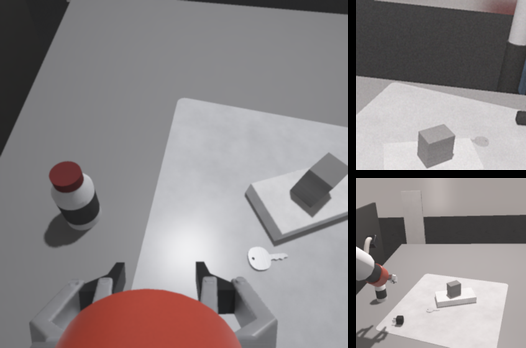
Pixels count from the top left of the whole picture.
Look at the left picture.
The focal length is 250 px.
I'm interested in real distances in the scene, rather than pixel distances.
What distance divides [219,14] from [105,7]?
318mm

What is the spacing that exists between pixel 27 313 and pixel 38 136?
24.8cm

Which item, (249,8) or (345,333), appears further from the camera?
(249,8)

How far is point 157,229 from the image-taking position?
312mm

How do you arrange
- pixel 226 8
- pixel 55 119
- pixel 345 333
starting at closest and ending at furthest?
pixel 345 333
pixel 55 119
pixel 226 8

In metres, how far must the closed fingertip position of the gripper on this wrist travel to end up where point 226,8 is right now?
0.82

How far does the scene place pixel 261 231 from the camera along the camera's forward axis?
1.060ft

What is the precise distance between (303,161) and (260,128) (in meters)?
0.09

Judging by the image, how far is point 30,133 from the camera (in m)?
0.38

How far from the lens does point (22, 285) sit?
262mm

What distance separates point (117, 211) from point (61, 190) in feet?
0.31

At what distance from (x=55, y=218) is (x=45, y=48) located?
5.676 feet

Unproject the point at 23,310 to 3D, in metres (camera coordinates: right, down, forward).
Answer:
(-0.153, 0.139, 0.249)

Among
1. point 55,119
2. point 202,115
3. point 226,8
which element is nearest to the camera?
point 55,119

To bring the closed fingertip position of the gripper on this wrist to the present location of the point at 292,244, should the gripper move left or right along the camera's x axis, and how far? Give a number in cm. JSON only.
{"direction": "right", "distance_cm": 16.1}

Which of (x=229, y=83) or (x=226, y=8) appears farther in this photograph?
(x=226, y=8)

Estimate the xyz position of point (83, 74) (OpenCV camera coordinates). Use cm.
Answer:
(-17.9, -19.6, 48.3)

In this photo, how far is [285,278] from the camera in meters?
0.29

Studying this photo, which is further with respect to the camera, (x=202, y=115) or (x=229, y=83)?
(x=229, y=83)

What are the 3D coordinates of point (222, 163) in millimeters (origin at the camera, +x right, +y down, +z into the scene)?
(76, -17, 384)

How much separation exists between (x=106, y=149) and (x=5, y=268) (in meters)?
0.20

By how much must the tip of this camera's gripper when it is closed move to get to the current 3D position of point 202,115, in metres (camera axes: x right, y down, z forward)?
(0.059, -0.164, 0.301)

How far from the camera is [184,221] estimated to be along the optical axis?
32.1 cm

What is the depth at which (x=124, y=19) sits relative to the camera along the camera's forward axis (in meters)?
0.63

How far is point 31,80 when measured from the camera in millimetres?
767

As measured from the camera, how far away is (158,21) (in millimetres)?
643

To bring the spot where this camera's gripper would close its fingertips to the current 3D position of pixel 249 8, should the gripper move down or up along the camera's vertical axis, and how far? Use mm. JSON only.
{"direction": "up", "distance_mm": 558}
